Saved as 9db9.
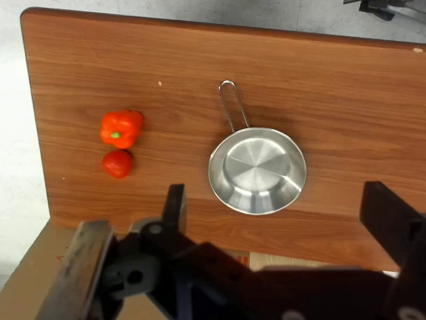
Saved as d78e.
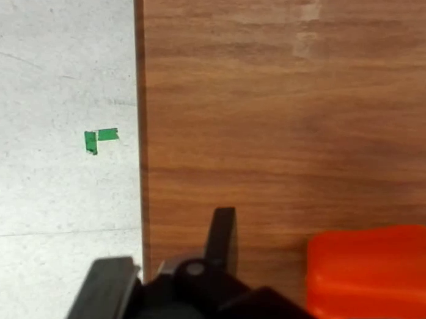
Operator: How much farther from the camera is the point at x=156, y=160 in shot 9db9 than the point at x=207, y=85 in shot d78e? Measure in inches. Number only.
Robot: 11.2
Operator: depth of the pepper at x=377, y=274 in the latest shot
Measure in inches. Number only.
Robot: 6.3
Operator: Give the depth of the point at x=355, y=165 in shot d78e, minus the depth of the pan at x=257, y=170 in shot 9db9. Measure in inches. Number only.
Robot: -10.7
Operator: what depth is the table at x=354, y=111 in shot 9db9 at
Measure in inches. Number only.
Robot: 16.7
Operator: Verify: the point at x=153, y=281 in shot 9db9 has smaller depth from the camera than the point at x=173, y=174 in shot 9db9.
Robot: yes
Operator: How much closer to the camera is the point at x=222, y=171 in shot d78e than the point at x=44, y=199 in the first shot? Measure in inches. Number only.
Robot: 50.2
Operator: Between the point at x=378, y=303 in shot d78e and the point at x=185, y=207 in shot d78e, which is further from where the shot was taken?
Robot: point at x=185, y=207 in shot d78e
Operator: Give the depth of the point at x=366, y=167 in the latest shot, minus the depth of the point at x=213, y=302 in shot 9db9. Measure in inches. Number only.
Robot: 4.5
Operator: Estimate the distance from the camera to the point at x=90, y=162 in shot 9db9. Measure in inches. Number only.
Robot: 19.8
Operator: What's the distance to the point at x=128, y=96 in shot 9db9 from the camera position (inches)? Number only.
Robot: 17.8
